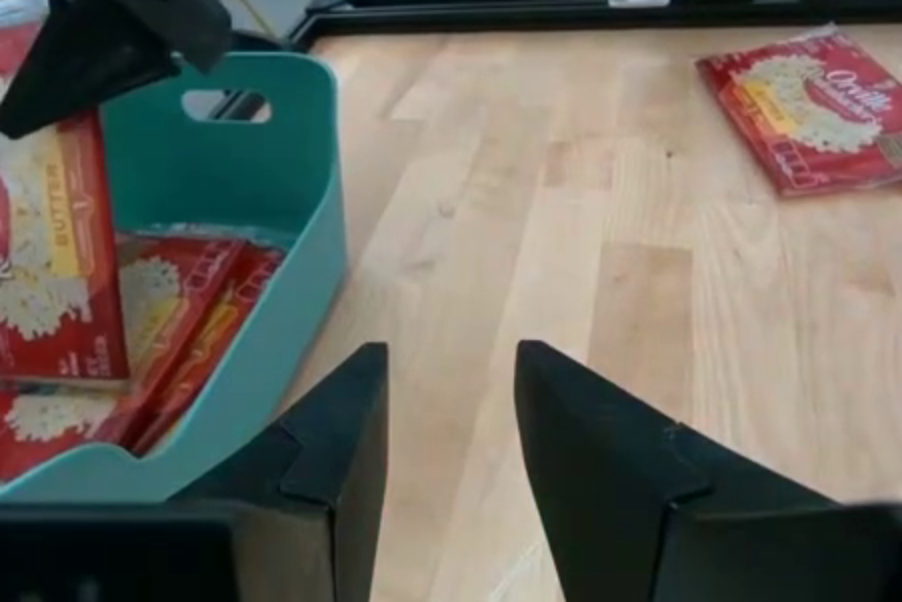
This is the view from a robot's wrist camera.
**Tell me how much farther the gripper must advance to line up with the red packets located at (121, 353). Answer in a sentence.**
In the pointing direction, the distance still to close between the jaws and the red packets located at (121, 353) is 17.5 centimeters.

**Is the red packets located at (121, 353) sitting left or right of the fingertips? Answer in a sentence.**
To center on the red packets located at (121, 353), the arm must translate left.

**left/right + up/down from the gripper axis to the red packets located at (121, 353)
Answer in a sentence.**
The in-plane displacement from the gripper axis to the red packets located at (121, 353) amounts to 14.1 centimeters to the left and 8.5 centimeters down.

